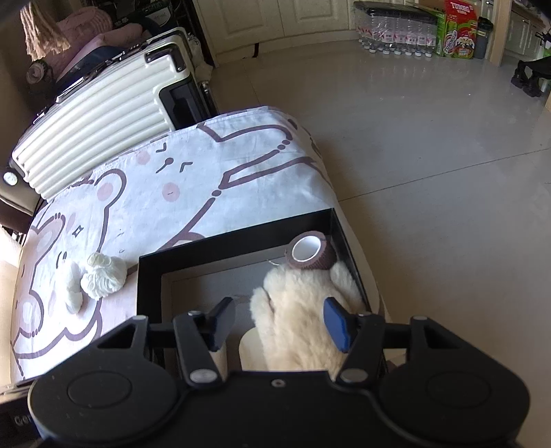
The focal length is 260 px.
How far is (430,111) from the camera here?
0.65m

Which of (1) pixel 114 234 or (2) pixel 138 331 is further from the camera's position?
(1) pixel 114 234

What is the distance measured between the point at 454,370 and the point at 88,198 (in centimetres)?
57.9

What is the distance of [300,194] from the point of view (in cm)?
32.5

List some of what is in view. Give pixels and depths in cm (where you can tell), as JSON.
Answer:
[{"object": "mitt", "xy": [300, 317], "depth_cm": 18.1}, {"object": "green carton", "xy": [454, 29]}, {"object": "tiled floor", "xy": [430, 137], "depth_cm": 58.7}, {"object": "box", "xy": [148, 275], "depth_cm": 23.7}]

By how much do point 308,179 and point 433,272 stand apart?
29.5 cm

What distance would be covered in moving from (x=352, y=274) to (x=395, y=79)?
36.61 inches

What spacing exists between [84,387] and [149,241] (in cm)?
31.8

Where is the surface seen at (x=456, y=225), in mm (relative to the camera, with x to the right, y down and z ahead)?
(372, -28, 450)

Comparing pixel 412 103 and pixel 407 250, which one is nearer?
pixel 407 250

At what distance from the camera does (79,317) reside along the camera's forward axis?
284 millimetres

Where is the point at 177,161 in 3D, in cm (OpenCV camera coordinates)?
(-17.9, -13.4, 40.4)

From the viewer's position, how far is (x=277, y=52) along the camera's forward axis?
101.7 centimetres

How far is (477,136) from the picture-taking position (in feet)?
1.88

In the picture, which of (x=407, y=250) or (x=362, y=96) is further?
(x=362, y=96)

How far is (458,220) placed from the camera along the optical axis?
45.5cm

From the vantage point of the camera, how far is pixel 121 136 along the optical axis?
417 millimetres

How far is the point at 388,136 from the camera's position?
1.983ft
